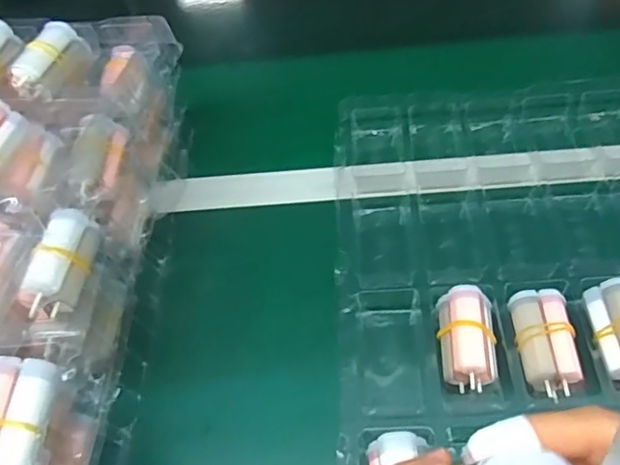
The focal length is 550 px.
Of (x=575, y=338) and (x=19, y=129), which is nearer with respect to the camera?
(x=575, y=338)

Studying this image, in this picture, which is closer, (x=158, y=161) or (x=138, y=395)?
(x=138, y=395)

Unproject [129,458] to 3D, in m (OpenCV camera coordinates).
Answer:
(-0.116, 0.146, 0.365)

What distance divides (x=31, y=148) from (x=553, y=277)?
0.396 metres

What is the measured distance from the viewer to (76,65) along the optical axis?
44.9 cm

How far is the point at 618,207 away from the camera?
1.378 feet

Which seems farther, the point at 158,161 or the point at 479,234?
the point at 158,161

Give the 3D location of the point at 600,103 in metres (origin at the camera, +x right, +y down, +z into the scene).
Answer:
(0.272, -0.120, 0.495)

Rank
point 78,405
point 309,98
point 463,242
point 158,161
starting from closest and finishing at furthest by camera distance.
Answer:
1. point 78,405
2. point 463,242
3. point 158,161
4. point 309,98

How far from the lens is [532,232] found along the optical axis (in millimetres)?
429

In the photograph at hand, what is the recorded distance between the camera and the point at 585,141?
0.471m

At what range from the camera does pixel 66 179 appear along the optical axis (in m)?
0.390

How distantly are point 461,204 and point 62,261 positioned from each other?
0.971 feet

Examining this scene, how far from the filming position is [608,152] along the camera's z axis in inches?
17.89

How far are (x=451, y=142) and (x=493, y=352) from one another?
0.716ft

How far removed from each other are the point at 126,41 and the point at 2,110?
4.99 inches

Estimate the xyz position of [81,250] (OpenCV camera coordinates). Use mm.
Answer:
(-143, 11, 358)

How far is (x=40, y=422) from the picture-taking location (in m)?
0.289

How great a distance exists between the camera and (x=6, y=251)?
35.3cm

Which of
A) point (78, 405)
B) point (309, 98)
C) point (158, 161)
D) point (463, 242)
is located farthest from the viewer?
point (309, 98)

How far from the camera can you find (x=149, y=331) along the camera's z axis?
0.418 metres

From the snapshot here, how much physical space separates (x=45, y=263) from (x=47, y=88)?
158mm

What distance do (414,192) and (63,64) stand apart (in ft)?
0.952
